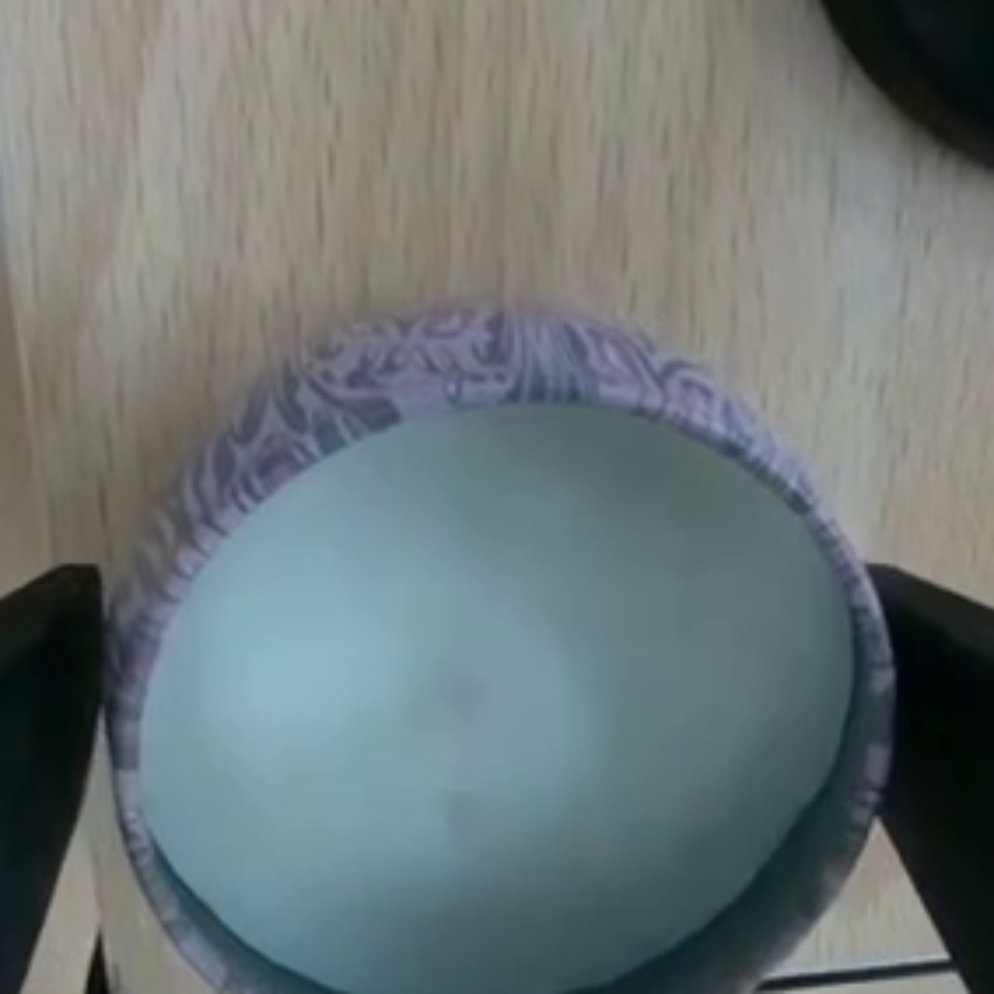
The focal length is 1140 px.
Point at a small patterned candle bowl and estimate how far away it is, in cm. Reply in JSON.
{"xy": [477, 680], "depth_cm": 9.9}
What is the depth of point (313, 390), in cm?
8.5
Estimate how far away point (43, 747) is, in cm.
9.0
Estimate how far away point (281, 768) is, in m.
0.099
